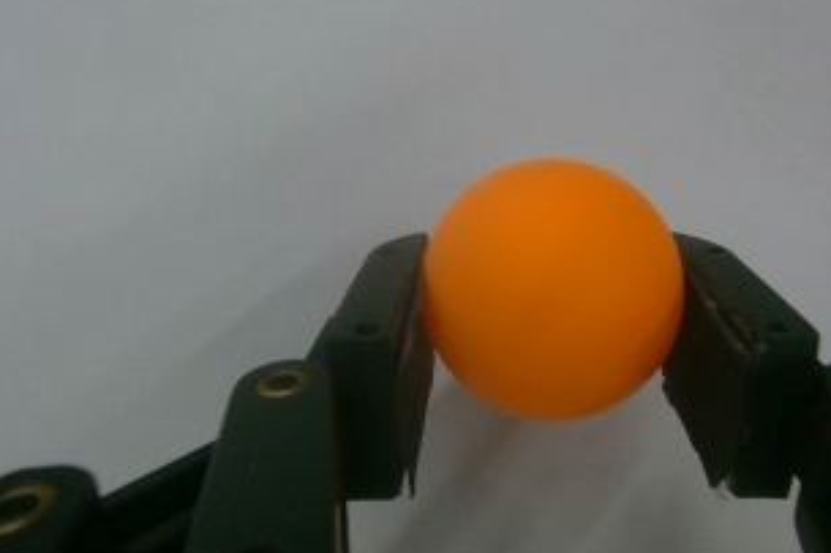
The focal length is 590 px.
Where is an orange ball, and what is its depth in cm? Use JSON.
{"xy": [554, 273], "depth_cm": 7.5}
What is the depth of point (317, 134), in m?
0.164
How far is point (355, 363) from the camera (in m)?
0.070
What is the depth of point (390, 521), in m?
0.114
